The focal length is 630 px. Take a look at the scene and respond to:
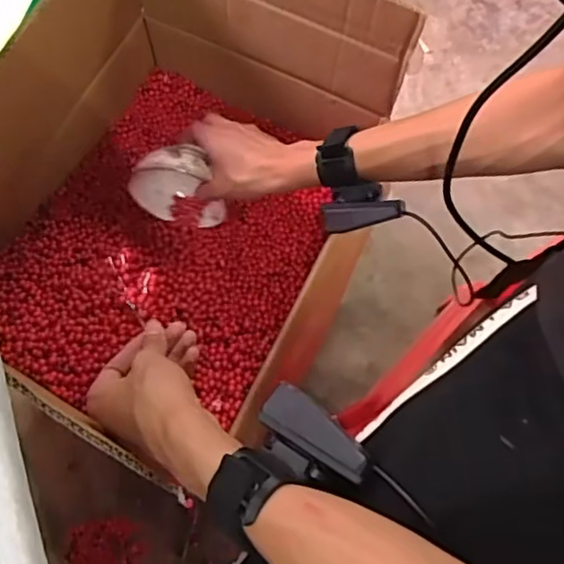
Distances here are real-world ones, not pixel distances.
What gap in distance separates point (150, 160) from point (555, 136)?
0.380 metres

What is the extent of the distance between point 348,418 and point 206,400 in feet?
1.192

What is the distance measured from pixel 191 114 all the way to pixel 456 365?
0.520 m

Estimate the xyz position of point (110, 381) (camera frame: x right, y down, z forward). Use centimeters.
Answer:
(-12.5, 7.2, 45.2)

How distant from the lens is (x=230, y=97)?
77.2 cm

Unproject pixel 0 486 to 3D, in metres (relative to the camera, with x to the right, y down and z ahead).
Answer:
(-0.109, 0.079, 0.238)

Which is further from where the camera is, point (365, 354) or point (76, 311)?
point (365, 354)

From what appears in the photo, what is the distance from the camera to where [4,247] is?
646mm

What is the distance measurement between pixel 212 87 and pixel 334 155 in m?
0.310

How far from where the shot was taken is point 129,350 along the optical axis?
490mm

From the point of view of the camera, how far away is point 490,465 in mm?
347

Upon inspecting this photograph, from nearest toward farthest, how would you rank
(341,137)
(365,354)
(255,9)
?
1. (341,137)
2. (255,9)
3. (365,354)

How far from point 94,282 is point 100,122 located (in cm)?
20.7

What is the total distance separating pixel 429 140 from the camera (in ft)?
1.588

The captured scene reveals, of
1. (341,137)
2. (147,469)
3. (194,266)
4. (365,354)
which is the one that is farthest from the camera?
(365,354)

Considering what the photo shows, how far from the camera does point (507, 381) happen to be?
1.244ft

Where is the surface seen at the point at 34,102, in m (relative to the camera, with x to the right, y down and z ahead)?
(-0.241, -0.175, 0.582)

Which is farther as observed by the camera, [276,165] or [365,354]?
[365,354]

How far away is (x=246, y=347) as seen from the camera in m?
0.633

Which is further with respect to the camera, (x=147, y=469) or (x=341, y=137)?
(x=341, y=137)

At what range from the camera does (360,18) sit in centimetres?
55.6

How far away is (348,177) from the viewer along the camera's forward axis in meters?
0.551

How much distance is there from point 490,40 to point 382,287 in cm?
58.7
